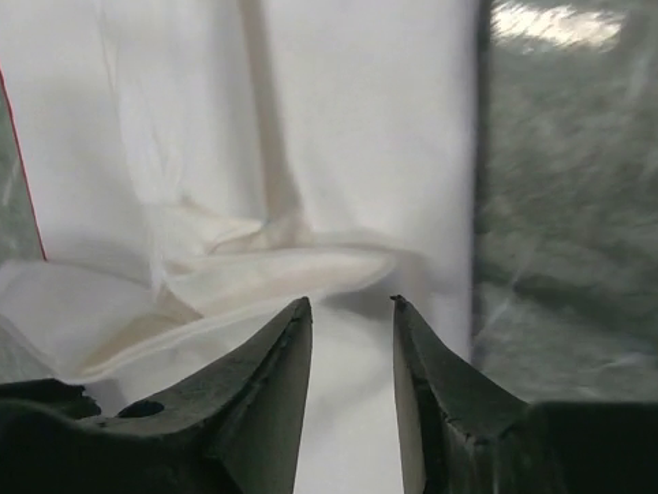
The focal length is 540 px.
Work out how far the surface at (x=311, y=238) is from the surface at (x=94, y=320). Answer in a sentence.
In the real scene, the surface at (x=311, y=238) and the surface at (x=94, y=320) are separated by 13 cm, point to point.

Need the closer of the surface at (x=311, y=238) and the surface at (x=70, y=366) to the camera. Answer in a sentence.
Looking at the surface at (x=311, y=238) and the surface at (x=70, y=366), what sits nearer the lens is the surface at (x=311, y=238).

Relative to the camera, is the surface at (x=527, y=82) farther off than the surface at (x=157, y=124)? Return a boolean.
False

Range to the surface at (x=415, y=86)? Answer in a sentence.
The distance between the lens and the surface at (x=415, y=86) is 15 cm.

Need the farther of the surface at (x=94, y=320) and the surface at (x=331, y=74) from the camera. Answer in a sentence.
As for the surface at (x=94, y=320) and the surface at (x=331, y=74), the farther away is the surface at (x=94, y=320).

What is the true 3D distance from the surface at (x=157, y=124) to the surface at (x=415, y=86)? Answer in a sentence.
The actual distance between the surface at (x=157, y=124) and the surface at (x=415, y=86) is close to 10 cm.

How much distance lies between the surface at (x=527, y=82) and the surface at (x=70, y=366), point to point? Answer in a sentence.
Taking depth into account, the surface at (x=527, y=82) and the surface at (x=70, y=366) are 22 cm apart.

